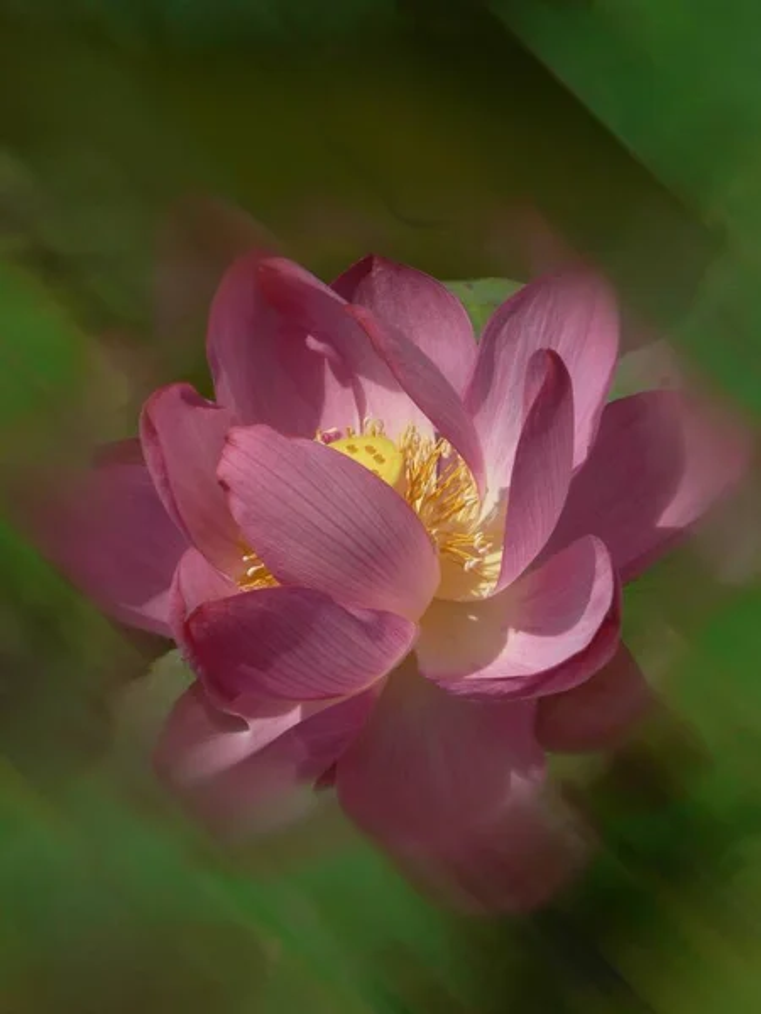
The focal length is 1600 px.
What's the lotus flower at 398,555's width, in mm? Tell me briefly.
I'd estimate 184 mm.
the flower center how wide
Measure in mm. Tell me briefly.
Just about 68 mm.
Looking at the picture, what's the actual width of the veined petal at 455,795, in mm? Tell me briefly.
Looks like 56 mm.
